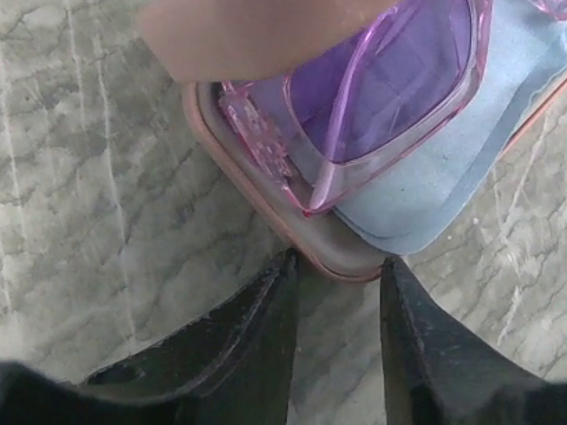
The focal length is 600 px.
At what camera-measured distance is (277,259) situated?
0.14 metres

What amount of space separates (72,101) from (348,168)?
6.3 centimetres

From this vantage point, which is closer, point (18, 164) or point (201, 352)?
point (201, 352)

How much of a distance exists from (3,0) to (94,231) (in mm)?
52

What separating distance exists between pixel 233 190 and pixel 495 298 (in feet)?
0.29

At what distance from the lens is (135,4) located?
0.458 feet

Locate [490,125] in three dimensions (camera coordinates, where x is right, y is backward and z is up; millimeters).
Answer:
(53, -149, 23)

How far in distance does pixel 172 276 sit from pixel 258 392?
5.6cm

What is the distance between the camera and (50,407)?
0.136 ft

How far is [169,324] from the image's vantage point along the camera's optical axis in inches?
5.78

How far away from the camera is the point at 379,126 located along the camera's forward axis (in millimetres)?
140

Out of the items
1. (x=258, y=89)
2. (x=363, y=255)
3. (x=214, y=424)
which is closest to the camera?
(x=214, y=424)

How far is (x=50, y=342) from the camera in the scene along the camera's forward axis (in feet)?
0.45

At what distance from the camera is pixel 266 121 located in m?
0.14

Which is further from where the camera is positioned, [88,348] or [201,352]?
[88,348]

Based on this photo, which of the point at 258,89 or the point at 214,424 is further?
the point at 258,89

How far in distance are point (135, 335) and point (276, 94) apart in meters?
0.06

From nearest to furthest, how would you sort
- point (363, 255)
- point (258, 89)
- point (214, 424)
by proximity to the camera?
1. point (214, 424)
2. point (258, 89)
3. point (363, 255)

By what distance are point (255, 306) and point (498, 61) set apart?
91 mm

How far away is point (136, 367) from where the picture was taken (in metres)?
0.08

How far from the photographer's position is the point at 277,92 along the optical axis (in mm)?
134

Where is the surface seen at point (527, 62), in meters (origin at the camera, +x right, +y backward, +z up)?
(0.064, -0.149, 0.039)

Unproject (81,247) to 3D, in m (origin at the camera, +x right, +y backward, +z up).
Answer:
(-0.044, -0.139, -0.008)
